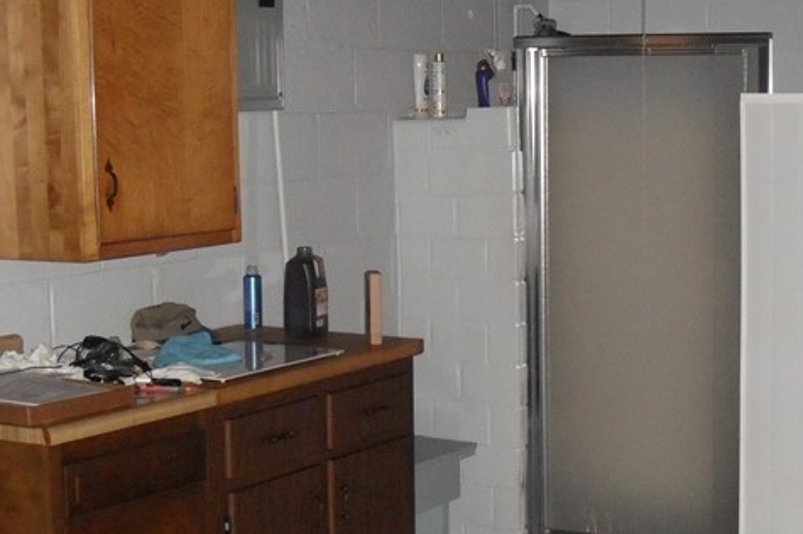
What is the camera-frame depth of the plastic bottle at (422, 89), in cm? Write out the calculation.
Opposite edges: (420, 52), (423, 117)
Physical size across the view ≈ 21.7 cm
Size in pixels = √((423 − 420)² + (117 − 52)²) = 65 px
Focal length ≈ 1800 px
Depth = focal length × physical size / size in pixels = 1800 × 21.7 / 65 = 600.9 cm
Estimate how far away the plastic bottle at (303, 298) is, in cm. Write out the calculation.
Opposite edges: (306, 246), (305, 339)
Physical size across the view ≈ 27.3 cm
Size in pixels = √((306 − 305)² + (339 − 246)²) = 93 px
Depth = focal length × physical size / size in pixels = 1800 × 27.3 / 93 = 528.4 cm
